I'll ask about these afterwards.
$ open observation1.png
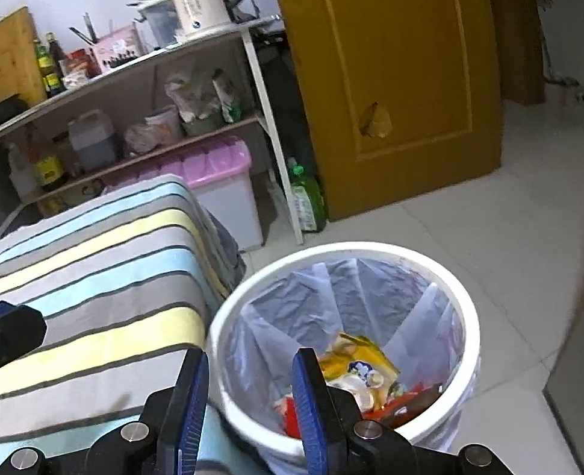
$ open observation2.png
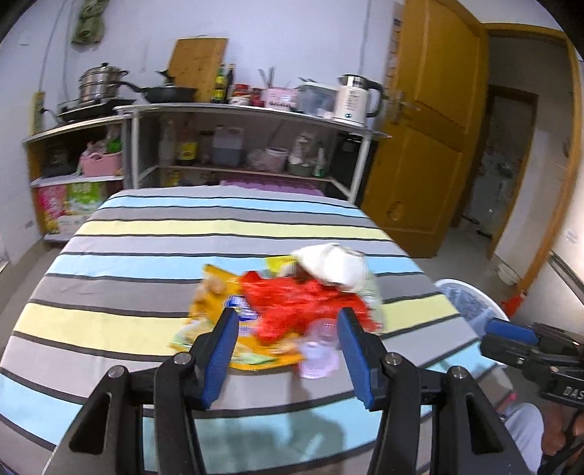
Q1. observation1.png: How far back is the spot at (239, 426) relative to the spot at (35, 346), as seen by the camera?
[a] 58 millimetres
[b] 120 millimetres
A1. b

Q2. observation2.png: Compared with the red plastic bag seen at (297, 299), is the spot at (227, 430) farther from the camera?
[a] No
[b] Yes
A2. a

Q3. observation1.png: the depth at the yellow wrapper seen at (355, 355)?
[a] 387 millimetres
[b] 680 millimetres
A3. a

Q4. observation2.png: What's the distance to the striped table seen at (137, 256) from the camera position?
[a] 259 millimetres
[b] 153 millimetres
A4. a

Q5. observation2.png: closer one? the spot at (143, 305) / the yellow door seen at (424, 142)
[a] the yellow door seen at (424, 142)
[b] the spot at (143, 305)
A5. b

